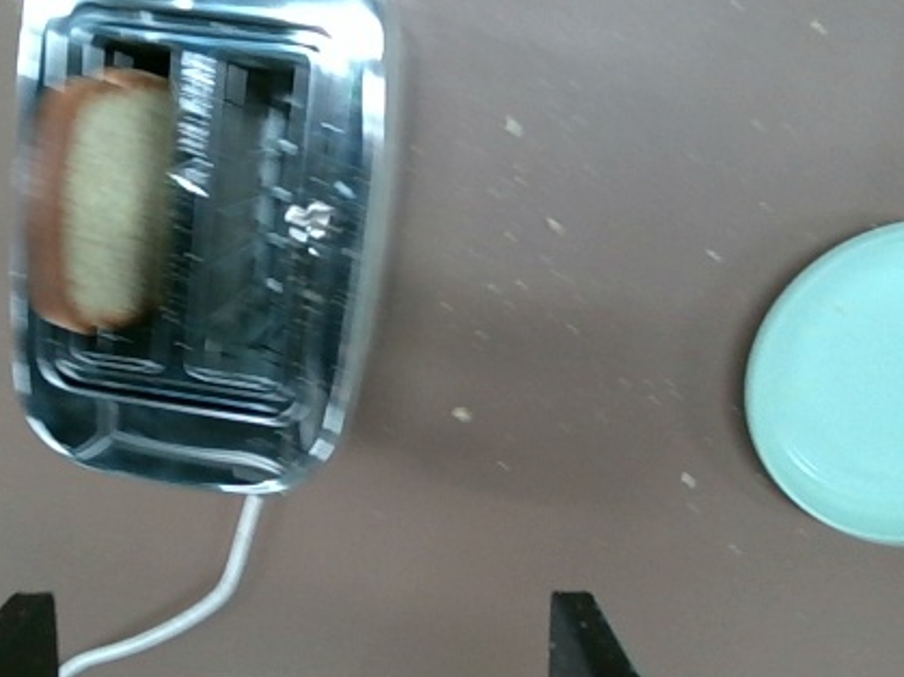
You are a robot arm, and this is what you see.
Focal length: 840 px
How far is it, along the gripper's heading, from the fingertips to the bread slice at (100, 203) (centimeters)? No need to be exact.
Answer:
Approx. 17 cm.
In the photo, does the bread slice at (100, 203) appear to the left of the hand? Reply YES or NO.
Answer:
YES
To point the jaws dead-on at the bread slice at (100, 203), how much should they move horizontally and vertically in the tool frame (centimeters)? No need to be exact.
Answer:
Left: 9 cm and up: 8 cm.
